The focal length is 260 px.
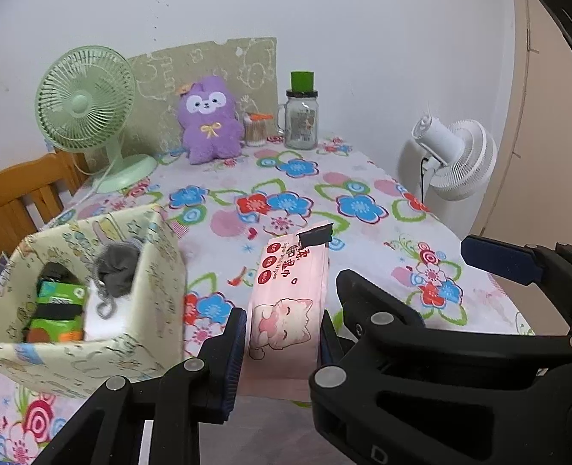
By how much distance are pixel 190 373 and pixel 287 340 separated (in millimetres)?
45

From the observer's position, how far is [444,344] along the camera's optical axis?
5.5 centimetres

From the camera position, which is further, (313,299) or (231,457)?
(231,457)

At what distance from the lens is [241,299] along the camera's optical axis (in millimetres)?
259

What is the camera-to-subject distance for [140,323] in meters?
0.130

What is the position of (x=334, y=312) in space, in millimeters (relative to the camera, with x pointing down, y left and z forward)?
(78, -47, 245)

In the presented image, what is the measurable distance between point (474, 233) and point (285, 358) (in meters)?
1.453

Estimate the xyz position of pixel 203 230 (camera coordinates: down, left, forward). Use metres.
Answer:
(-0.003, 0.114, 0.352)

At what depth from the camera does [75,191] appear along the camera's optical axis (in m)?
0.553

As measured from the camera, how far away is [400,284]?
0.892 feet

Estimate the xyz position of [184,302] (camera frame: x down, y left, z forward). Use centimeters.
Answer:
(7.2, 10.5, 25.0)

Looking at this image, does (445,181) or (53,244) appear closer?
(53,244)

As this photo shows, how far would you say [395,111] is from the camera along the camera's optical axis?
738 millimetres

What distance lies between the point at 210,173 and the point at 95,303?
0.373m

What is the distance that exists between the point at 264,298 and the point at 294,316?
2.0cm

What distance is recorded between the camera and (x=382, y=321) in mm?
72

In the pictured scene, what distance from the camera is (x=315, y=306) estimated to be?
106 mm

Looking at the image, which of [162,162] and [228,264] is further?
[162,162]

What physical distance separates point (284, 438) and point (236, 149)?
54.0 centimetres

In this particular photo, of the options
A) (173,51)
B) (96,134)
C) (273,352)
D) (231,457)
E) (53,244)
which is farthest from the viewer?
(173,51)

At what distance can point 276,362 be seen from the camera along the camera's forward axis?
0.101 m

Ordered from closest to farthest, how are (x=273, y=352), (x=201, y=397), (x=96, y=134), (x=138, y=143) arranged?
(x=201, y=397)
(x=273, y=352)
(x=96, y=134)
(x=138, y=143)

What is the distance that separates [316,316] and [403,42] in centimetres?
87.1
